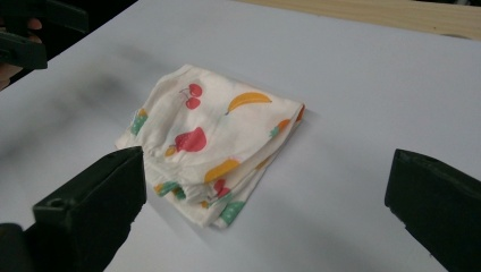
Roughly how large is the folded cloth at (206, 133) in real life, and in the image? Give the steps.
Actual size: about 13.7 cm
Edges: (163, 198), (241, 83)
Size in the image = sqrt((241 - 163)^2 + (198 - 83)^2) = 139 px
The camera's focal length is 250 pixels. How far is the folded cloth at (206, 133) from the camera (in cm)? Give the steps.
Distance = focal length * actual size / size in the image = 250 * 13.7 / 139 = 24.6 cm
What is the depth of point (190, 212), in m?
0.197
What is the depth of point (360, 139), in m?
0.204
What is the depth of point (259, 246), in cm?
17.4
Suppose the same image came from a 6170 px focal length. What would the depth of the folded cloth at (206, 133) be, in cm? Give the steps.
Distance = focal length * actual size / size in the image = 6170 * 13.7 / 139 = 608.1 cm
